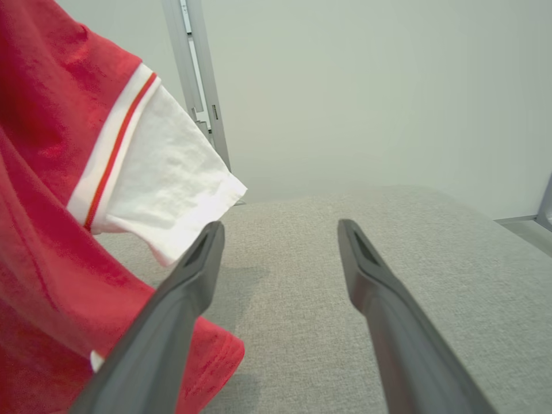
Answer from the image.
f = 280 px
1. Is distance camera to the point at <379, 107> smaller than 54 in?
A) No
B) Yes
B
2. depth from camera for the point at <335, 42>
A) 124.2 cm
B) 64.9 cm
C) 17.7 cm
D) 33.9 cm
B
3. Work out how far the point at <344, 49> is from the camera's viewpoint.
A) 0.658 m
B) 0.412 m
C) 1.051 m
A
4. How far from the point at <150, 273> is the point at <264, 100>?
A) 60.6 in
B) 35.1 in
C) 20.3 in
C
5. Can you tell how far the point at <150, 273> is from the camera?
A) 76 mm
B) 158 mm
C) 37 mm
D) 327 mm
D
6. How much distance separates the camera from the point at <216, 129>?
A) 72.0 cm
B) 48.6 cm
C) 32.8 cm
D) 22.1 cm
A
